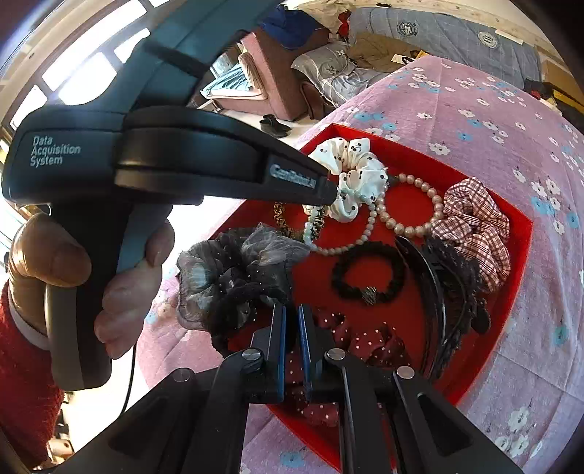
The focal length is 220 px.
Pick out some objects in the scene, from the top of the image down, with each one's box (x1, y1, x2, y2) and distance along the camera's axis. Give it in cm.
1. brown sofa: [214, 28, 329, 121]; 115.4 cm
2. red tray: [219, 124, 533, 470]; 18.0 cm
3. pearl bracelet: [375, 173, 444, 238]; 16.2 cm
4. pearl bracelet: [303, 184, 388, 256]; 18.1 cm
5. black beaded bracelet: [332, 241, 406, 305]; 15.7 cm

